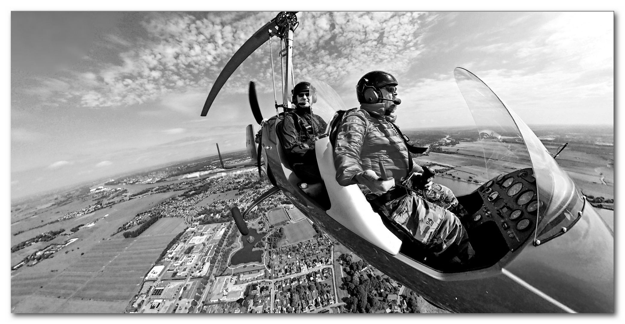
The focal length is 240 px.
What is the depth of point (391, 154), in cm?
135.8
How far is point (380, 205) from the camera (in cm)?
139.8
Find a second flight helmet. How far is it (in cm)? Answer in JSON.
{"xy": [373, 85], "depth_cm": 143.8}
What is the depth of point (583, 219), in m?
1.172
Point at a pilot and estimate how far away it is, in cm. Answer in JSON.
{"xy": [392, 151], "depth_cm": 135.8}
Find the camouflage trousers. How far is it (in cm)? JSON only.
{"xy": [431, 226], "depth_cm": 130.9}
